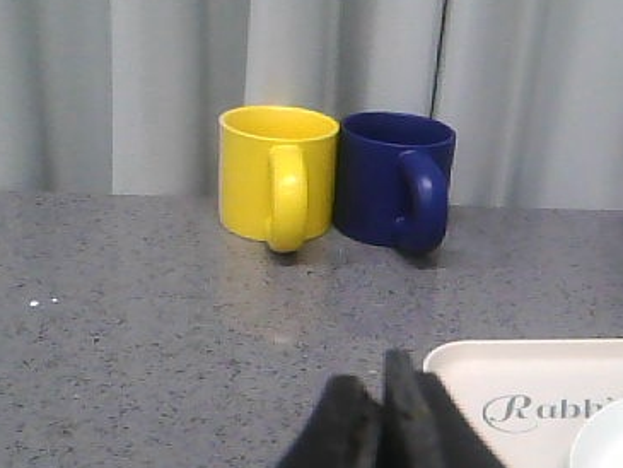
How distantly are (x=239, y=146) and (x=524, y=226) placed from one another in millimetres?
246

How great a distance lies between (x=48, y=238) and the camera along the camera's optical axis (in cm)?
60.4

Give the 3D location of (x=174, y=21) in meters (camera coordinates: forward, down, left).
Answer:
(0.640, -0.159, 0.101)

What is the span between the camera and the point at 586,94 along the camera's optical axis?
0.678m

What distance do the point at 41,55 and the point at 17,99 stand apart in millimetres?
39

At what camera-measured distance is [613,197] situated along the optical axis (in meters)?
0.713

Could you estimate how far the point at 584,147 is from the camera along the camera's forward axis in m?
0.697

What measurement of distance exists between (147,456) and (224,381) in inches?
2.75

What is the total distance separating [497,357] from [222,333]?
160 millimetres

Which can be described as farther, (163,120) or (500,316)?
(163,120)

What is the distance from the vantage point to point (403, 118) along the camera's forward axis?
0.667 metres

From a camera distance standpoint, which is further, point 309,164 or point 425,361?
point 309,164

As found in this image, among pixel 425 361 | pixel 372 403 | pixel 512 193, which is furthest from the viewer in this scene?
pixel 512 193

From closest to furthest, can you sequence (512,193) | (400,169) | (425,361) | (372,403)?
(372,403) → (425,361) → (400,169) → (512,193)

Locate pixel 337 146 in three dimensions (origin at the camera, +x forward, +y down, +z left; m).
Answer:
(0.621, -0.065, -0.019)

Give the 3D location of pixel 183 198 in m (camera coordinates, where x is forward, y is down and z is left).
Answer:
(0.686, -0.028, 0.103)

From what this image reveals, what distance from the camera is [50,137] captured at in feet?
2.265

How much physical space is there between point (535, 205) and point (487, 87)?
118mm

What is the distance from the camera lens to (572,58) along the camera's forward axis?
0.667 m

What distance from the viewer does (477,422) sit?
0.423 metres

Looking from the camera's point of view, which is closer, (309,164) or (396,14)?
(309,164)

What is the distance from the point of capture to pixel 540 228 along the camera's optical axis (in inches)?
26.55
